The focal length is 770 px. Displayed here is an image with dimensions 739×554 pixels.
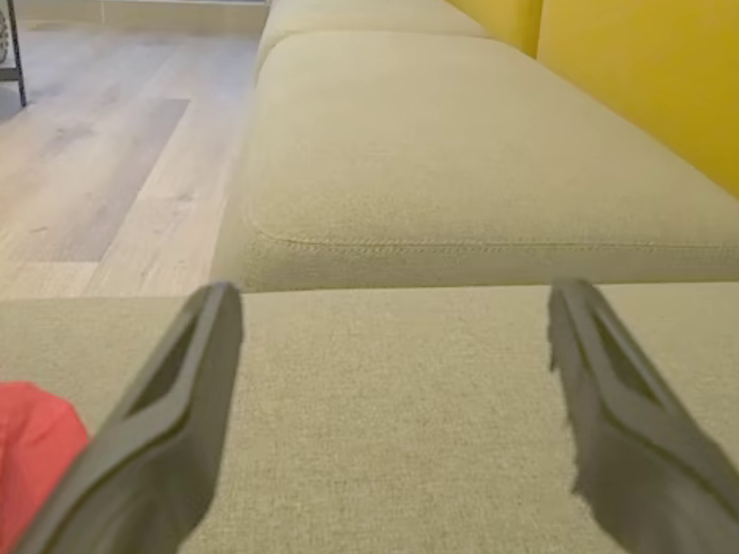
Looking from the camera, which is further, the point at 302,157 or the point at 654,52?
the point at 654,52

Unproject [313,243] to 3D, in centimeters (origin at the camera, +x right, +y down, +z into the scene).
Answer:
(-5.0, -3.1, 70.6)

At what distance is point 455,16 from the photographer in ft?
6.509

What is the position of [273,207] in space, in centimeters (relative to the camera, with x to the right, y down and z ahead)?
(-9.2, -6.9, 75.1)

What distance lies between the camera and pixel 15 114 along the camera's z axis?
7.345 ft

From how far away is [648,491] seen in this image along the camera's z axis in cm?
7.6

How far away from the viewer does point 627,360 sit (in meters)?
0.089

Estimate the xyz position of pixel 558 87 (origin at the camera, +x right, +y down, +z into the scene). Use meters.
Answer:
(0.310, -0.311, 1.241)

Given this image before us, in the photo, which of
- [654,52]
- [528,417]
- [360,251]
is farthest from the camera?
[654,52]

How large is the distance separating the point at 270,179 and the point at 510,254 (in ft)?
0.878

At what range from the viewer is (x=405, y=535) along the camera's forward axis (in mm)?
316

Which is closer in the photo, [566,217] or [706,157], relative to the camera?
[566,217]

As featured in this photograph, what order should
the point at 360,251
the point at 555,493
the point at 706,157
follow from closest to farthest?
the point at 555,493
the point at 360,251
the point at 706,157

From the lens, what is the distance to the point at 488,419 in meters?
0.384

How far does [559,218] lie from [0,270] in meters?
1.039

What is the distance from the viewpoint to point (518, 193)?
770 mm

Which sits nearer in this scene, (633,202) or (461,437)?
(461,437)

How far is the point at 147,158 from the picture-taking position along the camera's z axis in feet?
6.352

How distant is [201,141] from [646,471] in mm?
2104

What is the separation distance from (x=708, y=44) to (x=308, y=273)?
636 millimetres

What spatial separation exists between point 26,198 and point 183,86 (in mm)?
1102

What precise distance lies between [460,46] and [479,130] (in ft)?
2.053

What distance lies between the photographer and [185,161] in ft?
6.339
